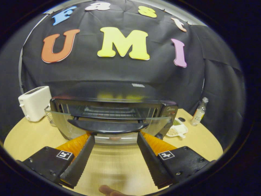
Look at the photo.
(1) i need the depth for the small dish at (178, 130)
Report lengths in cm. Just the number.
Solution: 36.3
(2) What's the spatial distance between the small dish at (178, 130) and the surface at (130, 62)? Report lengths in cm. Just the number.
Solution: 53.1
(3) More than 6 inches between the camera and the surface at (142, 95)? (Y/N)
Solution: Y
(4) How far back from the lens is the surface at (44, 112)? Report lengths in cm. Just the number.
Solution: 30.4
